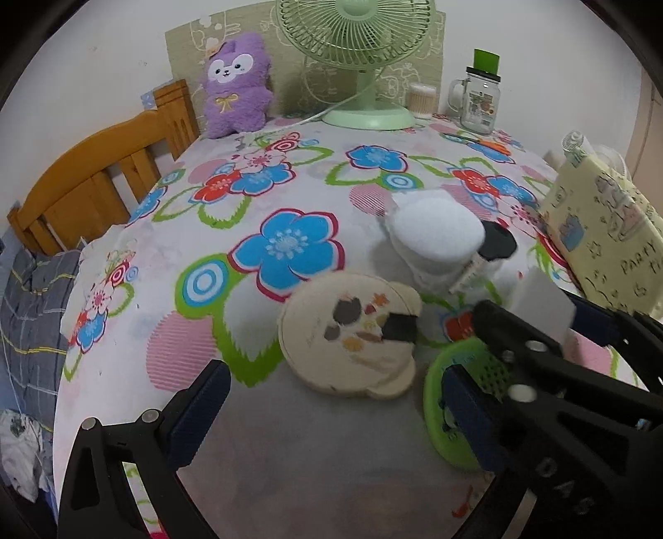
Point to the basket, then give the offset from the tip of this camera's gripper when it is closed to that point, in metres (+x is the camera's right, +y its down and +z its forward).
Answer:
[439, 398], offset (0.051, 0.017, -0.024)

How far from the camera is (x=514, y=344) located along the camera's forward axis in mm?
74

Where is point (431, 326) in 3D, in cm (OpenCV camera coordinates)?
(5.6, 2.1, 14.0)

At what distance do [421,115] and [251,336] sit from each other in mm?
521

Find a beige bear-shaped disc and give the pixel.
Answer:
(348, 336)

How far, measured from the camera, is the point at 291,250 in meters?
0.181

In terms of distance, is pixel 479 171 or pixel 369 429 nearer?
pixel 369 429

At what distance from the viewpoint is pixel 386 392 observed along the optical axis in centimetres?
11.2

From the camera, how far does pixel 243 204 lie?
0.224m

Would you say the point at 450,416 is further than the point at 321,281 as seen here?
No

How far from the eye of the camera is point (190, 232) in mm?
204

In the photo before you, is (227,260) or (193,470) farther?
(227,260)

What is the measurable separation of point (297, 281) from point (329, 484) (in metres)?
0.120

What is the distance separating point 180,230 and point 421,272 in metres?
0.213

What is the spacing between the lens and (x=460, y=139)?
34.2 cm

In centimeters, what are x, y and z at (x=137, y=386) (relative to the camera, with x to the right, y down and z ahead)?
(-12.5, 6.1, 11.7)

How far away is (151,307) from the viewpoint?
15.4 cm

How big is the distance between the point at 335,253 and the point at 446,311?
0.279 ft

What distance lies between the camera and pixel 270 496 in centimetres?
8.7
